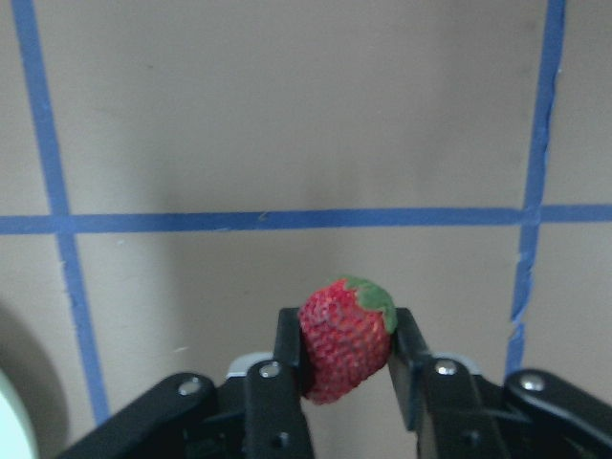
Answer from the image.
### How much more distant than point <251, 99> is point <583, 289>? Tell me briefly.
3.4 centimetres behind.

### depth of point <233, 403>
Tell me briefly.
About 10.4 centimetres from the camera.

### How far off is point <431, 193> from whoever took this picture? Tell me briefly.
Estimated at 22.6 centimetres.

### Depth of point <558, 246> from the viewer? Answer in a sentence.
The depth is 23.6 centimetres.

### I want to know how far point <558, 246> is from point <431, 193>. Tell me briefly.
About 7.6 centimetres.

